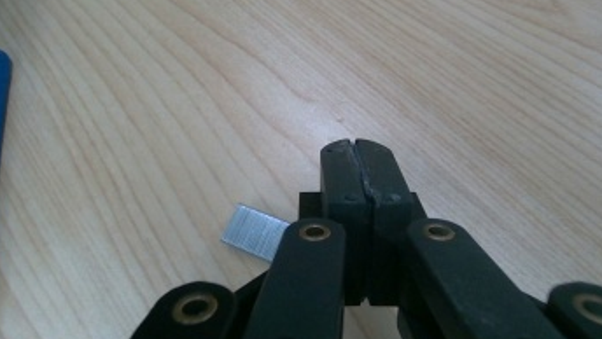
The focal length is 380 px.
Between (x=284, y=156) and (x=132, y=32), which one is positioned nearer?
(x=284, y=156)

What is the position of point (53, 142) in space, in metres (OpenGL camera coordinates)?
(-0.096, 0.011, -0.153)

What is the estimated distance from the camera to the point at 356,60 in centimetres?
14.4

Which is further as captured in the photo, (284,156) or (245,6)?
(245,6)

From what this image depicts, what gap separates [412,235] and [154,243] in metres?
0.090

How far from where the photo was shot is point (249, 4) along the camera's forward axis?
0.165 m

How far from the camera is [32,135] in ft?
0.511

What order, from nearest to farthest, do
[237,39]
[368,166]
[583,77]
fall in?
[368,166], [583,77], [237,39]

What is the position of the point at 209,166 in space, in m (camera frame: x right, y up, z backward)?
(-0.032, 0.001, -0.136)

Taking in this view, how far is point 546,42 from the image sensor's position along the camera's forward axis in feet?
0.433

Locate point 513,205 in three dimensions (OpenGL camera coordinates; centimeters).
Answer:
(6.5, -1.1, -11.2)

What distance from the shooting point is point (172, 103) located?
150 mm

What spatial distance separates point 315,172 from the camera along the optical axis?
128 mm

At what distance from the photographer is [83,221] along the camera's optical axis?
5.36 inches

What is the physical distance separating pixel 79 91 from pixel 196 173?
0.228ft

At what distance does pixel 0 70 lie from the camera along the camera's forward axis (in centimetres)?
16.6

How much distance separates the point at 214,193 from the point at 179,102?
4.3 cm

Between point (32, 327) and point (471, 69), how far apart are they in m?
0.169

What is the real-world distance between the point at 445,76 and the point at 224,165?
85mm

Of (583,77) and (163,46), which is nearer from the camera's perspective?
(583,77)

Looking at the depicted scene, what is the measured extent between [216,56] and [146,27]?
4.1cm

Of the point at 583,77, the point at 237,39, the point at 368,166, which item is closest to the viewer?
the point at 368,166

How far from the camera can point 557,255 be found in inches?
4.13
